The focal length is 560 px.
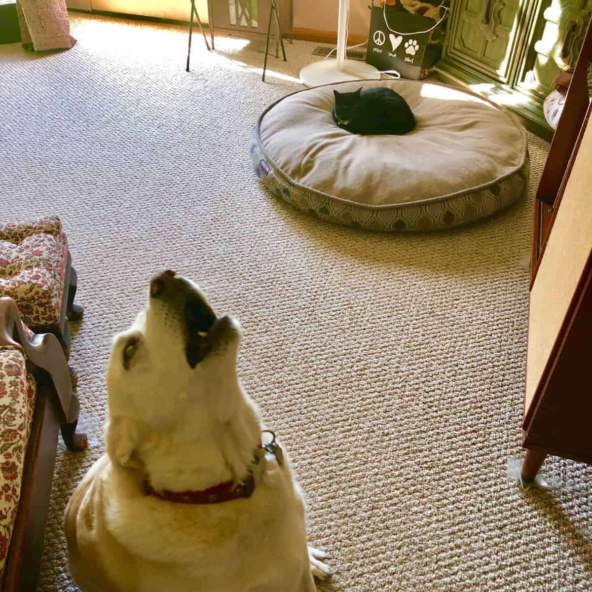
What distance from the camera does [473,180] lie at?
2.04 m

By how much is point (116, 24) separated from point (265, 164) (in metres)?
2.45

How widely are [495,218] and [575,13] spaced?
1004mm

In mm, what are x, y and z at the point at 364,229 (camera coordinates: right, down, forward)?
(259, -250, 2113)

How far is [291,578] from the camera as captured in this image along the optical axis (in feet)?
2.96

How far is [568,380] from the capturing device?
112 centimetres

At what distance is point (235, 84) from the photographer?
3.19 m

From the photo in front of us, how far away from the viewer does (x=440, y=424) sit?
4.82 ft

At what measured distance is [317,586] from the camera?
117cm

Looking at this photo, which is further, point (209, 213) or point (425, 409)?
point (209, 213)

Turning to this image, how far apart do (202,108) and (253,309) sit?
156 cm

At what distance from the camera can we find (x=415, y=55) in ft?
10.1

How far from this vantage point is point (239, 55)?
3.56 meters

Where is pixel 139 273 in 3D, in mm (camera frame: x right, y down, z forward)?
(-540, -79, 1941)

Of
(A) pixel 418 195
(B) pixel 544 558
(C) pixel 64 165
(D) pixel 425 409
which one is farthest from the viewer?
(C) pixel 64 165

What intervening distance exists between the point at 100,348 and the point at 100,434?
31 cm

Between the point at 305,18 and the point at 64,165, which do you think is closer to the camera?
the point at 64,165

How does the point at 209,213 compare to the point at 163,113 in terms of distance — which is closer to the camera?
the point at 209,213

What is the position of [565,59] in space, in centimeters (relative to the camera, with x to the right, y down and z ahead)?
(119, -104, 247)

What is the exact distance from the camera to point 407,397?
153 cm

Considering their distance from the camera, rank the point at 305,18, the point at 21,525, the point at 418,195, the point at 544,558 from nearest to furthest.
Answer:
the point at 21,525 < the point at 544,558 < the point at 418,195 < the point at 305,18

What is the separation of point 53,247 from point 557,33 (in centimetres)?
231

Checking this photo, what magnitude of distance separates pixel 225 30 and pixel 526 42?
1884 mm
